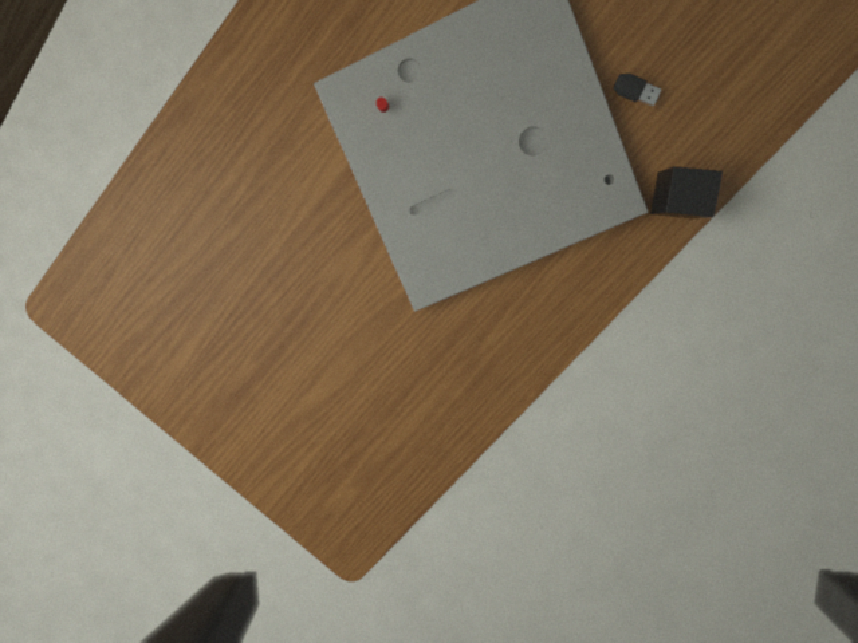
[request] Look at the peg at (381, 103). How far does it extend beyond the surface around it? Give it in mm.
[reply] 11
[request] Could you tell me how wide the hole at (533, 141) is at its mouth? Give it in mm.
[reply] 21
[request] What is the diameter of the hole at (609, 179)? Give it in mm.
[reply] 7
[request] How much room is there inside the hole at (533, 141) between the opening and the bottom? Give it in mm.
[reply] 5
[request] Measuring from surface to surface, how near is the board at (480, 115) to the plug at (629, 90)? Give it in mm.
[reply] 10
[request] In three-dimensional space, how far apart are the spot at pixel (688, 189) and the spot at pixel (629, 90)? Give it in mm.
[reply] 84
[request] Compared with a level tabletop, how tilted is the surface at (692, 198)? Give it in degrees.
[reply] 0
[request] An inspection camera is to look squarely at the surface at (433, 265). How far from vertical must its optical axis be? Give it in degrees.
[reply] 0
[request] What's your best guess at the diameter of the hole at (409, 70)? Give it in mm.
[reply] 17
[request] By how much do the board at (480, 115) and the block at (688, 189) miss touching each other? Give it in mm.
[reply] 6
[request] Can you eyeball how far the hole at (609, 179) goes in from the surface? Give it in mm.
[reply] 10
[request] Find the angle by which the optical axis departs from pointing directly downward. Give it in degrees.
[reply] 10
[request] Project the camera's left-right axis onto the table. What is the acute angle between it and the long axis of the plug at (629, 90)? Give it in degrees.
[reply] 23
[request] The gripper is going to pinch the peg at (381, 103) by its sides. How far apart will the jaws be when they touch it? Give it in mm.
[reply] 8
